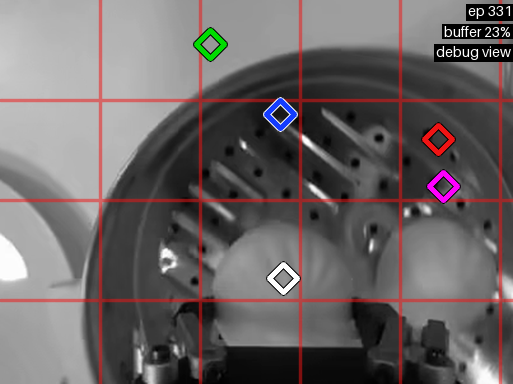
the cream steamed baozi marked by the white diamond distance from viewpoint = 22 cm
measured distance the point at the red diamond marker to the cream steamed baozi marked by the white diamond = 15 cm
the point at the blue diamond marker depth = 29 cm
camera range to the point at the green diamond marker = 43 cm
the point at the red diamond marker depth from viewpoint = 29 cm
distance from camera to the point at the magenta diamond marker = 29 cm
